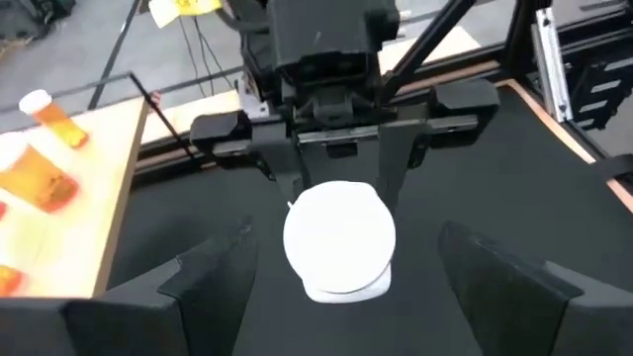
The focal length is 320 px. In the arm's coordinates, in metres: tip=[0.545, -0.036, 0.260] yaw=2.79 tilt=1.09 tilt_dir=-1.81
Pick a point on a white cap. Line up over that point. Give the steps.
White cap: at (339, 227)
Spot straight below the gripper: (348, 237)
Error right in the picture ~ -0.002 m
Error up in the picture ~ 0.003 m
Picture right, in the arm's axes = (cos(yaw), sin(yaw)) = (cos(2.79), sin(2.79)) = (-0.939, 0.344)
Picture up, in the arm's axes = (-sin(yaw), cos(yaw)) = (-0.344, -0.939)
Move = error right * picture right + error up * picture up = -0.002 * (-0.939, 0.344) + 0.003 * (-0.344, -0.939) = (0.001, -0.004) m
Target = tip + move = (0.545, -0.036) + (0.001, -0.004) = (0.546, -0.040) m
Length of the move = sqrt(0.001**2 + (-0.004)**2) = 0.004 m
Lined up already (within 0.02 m)? 0.004 < 0.02, so yes
